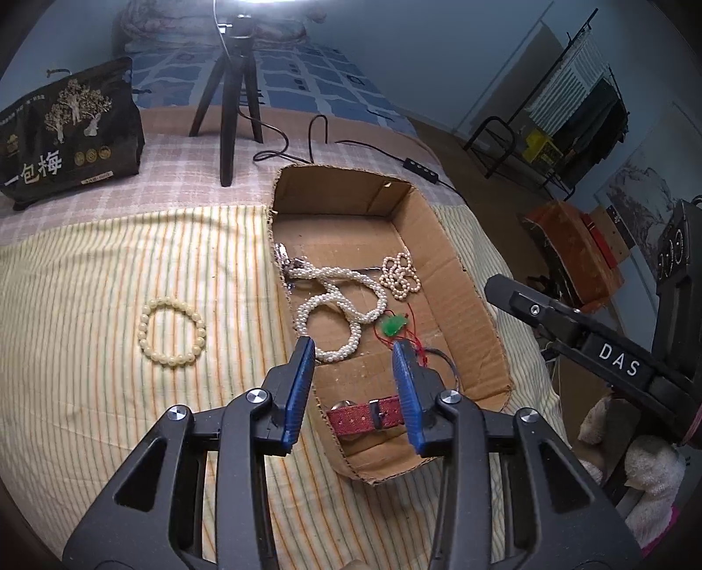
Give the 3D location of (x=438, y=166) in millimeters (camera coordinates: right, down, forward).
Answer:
(178, -226, 504)

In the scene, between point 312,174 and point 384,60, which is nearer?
point 312,174

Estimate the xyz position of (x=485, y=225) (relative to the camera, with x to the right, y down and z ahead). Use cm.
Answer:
(66.3, -25.3, 121.6)

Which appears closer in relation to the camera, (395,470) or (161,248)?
(395,470)

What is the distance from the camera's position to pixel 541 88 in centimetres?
112.0

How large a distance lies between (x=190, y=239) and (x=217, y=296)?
0.066 metres

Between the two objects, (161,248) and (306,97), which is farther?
(306,97)

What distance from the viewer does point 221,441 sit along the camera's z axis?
0.166 ft

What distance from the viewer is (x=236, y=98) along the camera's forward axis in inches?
9.09

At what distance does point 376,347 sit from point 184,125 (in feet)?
1.351

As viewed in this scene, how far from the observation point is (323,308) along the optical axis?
0.240 meters

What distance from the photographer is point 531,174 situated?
2230 millimetres

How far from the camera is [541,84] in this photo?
109.0cm

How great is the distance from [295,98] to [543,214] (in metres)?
1.532

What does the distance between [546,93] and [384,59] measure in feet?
3.632

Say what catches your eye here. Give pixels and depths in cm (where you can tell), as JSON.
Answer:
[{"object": "cardboard box", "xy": [461, 281], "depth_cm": 25.9}, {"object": "red watch strap", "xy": [367, 415], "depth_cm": 14.6}, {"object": "cream bead bracelet", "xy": [172, 331]}, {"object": "green pendant", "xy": [394, 325], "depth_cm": 25.5}, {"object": "striped yellow cloth", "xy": [88, 351]}, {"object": "white pearl rope necklace", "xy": [338, 307]}]

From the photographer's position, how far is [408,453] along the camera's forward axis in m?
0.161

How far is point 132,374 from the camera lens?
0.476ft
